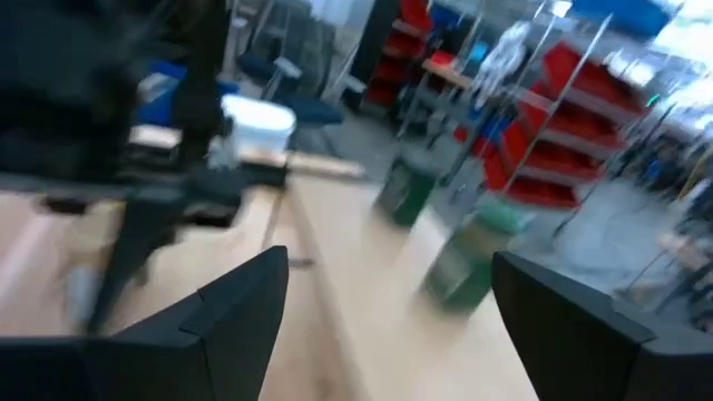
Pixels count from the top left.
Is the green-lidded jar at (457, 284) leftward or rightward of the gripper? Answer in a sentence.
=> To line up with the green-lidded jar at (457, 284), the gripper must shift right.
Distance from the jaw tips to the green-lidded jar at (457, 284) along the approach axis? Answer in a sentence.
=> Along where the gripper points, the separation between its tips and the green-lidded jar at (457, 284) is 6.5 inches.
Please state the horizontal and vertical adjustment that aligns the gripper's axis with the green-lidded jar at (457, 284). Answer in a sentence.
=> The gripper should go 2.9 inches to the right and 4.5 inches down.
